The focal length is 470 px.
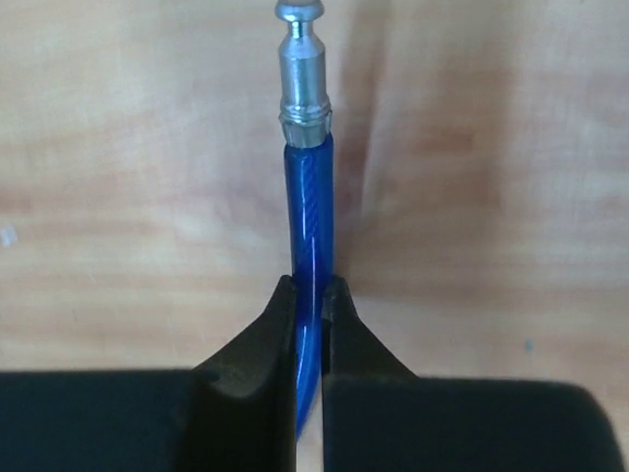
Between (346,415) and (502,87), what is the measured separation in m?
0.10

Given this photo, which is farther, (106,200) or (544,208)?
(106,200)

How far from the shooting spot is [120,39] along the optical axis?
0.14 m

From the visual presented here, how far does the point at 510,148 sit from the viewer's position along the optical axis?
0.384 feet

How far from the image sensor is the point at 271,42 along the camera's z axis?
12.5cm

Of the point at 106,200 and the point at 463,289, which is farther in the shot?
the point at 106,200

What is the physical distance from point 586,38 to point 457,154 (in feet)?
0.13

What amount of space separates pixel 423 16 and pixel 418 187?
4.4cm

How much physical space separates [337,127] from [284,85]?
0.108 feet

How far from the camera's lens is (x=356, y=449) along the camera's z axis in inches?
1.21

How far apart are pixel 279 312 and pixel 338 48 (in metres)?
0.07

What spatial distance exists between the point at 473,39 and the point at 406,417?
0.10m

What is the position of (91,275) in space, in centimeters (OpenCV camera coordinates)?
(-8.7, 1.5, 18.9)

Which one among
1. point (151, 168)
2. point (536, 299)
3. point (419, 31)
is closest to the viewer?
point (419, 31)

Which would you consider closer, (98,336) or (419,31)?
(419,31)

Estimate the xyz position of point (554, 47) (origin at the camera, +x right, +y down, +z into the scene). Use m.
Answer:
(0.055, -0.043, 0.104)

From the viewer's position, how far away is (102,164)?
0.531 feet

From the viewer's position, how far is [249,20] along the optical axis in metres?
0.12

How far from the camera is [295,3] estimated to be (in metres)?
0.09

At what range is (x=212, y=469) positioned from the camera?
4.2 cm

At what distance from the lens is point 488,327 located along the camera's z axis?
0.465 ft

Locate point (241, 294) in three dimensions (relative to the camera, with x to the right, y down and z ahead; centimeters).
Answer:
(-2.6, 2.0, 16.8)

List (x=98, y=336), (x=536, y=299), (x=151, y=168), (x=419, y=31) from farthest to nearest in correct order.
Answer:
(x=98, y=336), (x=151, y=168), (x=536, y=299), (x=419, y=31)
